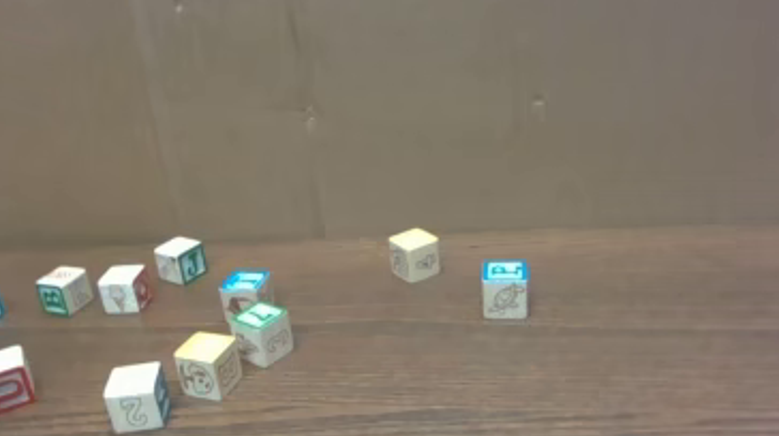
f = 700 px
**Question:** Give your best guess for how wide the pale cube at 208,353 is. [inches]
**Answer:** 1.6 inches

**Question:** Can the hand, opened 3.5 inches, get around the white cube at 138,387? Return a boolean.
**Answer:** true

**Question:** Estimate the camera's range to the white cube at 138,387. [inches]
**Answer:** 16.3 inches

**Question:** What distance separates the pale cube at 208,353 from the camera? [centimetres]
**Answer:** 43.8 centimetres

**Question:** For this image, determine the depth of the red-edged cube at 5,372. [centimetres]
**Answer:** 45.4 centimetres

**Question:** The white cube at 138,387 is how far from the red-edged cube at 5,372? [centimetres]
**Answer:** 10.6 centimetres

